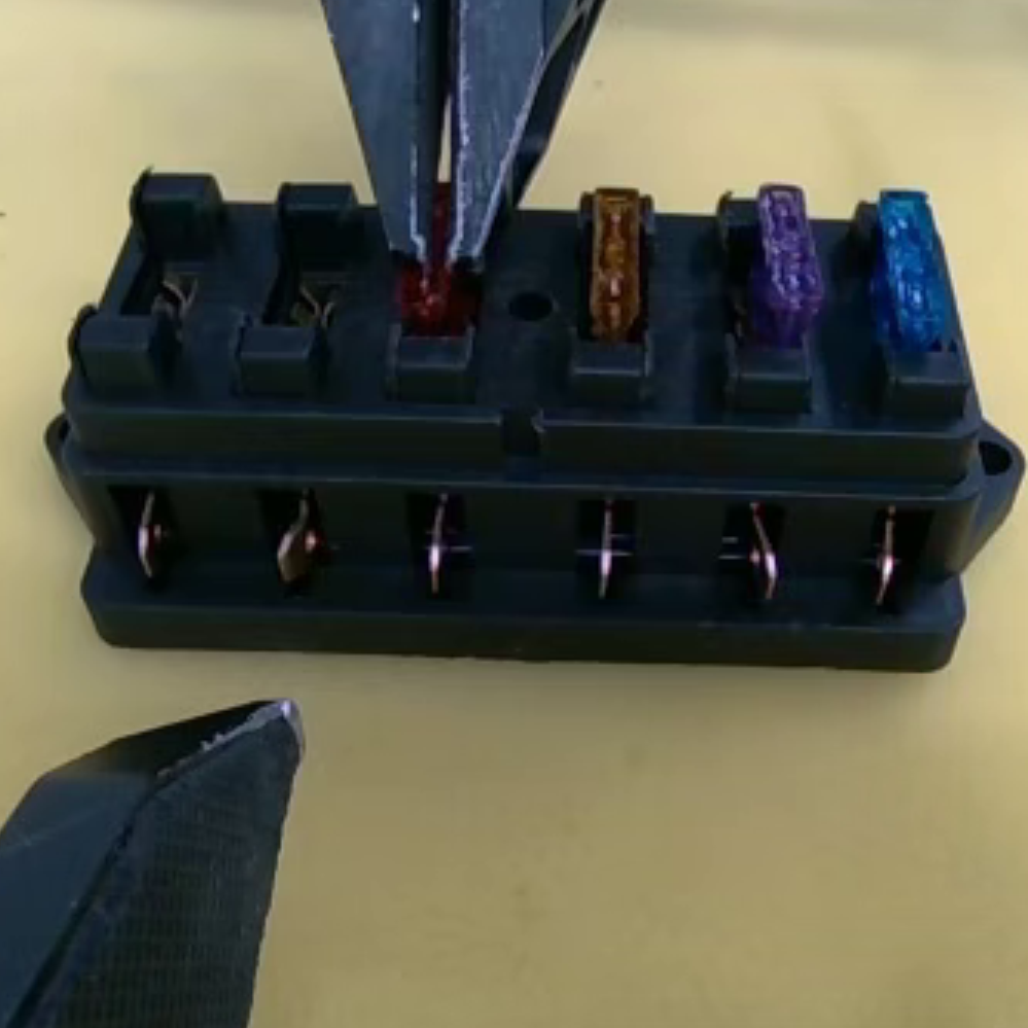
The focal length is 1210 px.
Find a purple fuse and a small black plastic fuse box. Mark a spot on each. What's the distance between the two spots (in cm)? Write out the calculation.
Purple fuse: at (788, 285), depth ≈ 11.9 cm
Small black plastic fuse box: at (294, 470), depth ≈ 12.3 cm
Offset in the image plane ≈ 5.3 cm
Depth offset = 12.3 - 11.9 = 0.4 cm
Total distance = √(offset in the image plane² + depth offset²) = √(5.3² + 0.4²) = 5.3 cm
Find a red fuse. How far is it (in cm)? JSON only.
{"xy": [615, 208], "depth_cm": 12.7}
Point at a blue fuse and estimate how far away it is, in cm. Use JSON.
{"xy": [912, 294], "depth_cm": 12.3}
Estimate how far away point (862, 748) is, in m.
0.13
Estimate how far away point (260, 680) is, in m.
0.13
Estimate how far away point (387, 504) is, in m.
0.12
